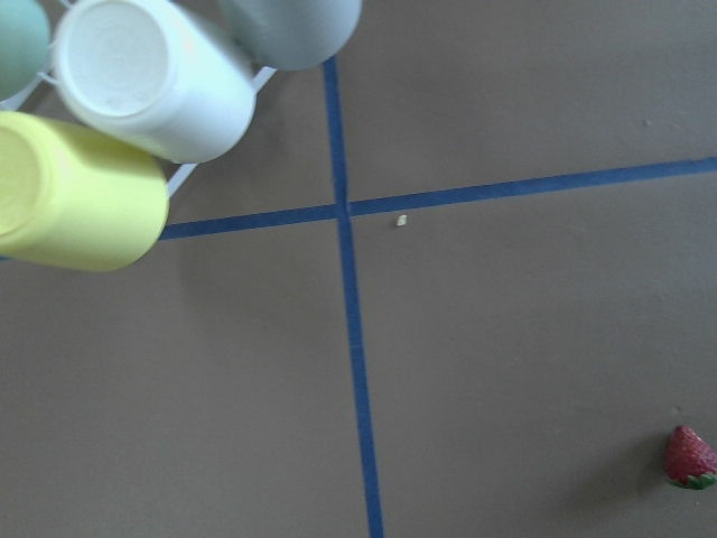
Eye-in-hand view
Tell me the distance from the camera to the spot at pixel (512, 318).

It's 35.0 cm away.

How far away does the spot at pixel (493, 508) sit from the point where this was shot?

I'd estimate 35.1 cm.

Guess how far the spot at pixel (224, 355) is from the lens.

Approximately 36.0 cm.

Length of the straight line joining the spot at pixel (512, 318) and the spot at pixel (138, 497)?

Around 28.7 cm, point to point.

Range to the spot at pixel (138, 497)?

36.4 cm from the camera.

